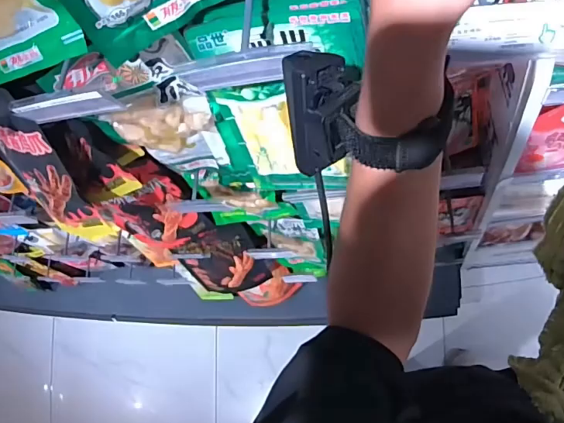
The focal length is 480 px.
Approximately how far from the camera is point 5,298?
186.0 centimetres

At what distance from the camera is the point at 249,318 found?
1567 millimetres

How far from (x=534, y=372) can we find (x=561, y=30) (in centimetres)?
27.6

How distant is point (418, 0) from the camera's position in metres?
0.176

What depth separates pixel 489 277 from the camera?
1.602 metres

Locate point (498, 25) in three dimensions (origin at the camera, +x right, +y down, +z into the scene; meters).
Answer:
(0.139, -0.116, 0.264)

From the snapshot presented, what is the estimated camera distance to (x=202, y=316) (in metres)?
1.631

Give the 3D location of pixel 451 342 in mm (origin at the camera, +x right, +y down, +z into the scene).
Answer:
(593, 471, 1566)

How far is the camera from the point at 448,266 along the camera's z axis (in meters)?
1.381

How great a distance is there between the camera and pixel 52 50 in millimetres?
374

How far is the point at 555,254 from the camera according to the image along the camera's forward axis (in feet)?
1.197

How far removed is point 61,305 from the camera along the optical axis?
6.015 feet

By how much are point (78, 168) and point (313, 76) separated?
1.502 feet

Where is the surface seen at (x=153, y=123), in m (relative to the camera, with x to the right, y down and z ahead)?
(-0.151, -0.101, 0.538)
